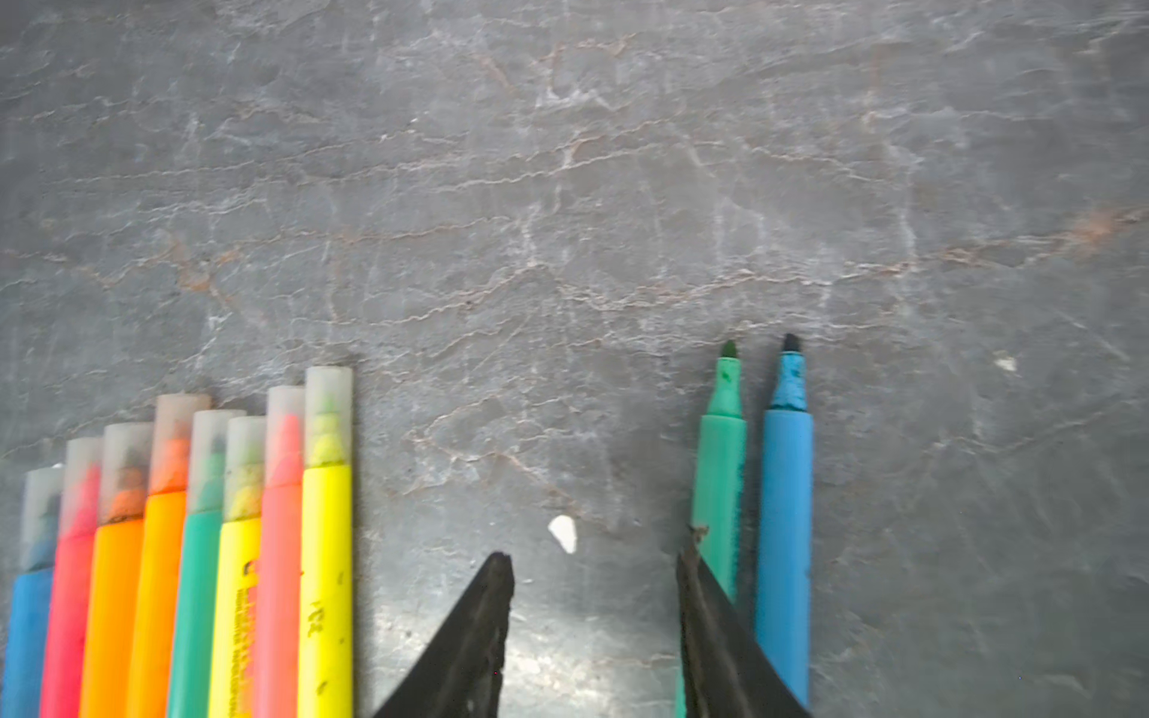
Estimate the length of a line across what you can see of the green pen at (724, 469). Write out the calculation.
Actual size ≈ 1.4 cm
Opposite edges: (696, 468), (742, 471)
Apparent size = √((742 − 696)² + (471 − 468)²) = 46 px
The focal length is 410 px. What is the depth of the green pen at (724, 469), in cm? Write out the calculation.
Distance = focal length × actual size / apparent size = 410 × 1.4 / 46 = 12.5 cm
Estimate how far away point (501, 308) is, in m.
0.17
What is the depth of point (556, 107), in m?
0.18
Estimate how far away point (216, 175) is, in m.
0.19
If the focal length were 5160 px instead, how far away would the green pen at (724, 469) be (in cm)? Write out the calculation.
Distance = focal length × actual size / apparent size = 5160 × 1.4 / 46 = 157.0 cm
